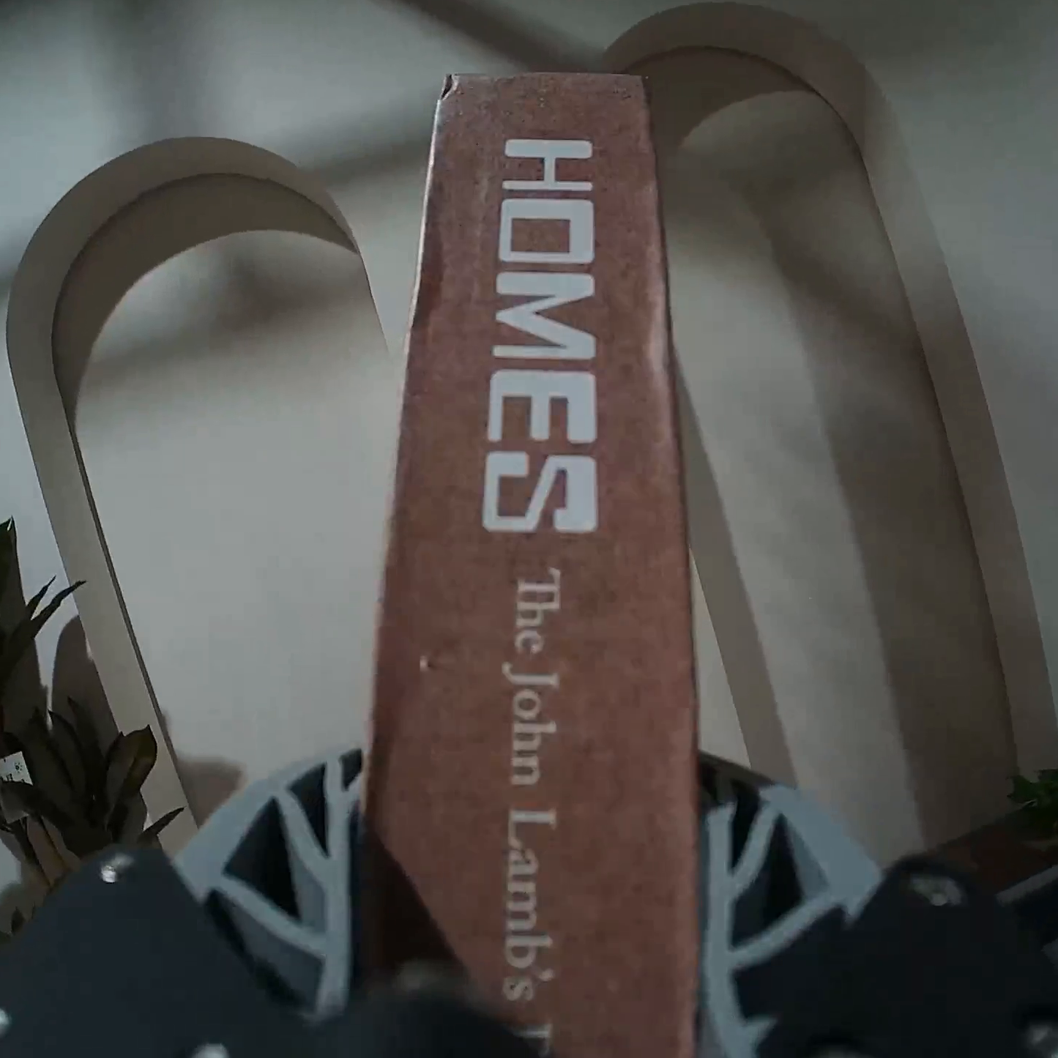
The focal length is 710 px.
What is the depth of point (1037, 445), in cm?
156.4
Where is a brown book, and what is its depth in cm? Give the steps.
Location: (533, 798)
Edge pixels: (377, 669), (693, 669)
Apparent size = 693 - 377 = 316 px
Physical size ≈ 4.6 cm
Depth = focal length · physical size / apparent size = 710 · 4.6 / 316 = 10.3 cm
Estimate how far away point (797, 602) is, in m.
1.744
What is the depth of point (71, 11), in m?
1.376
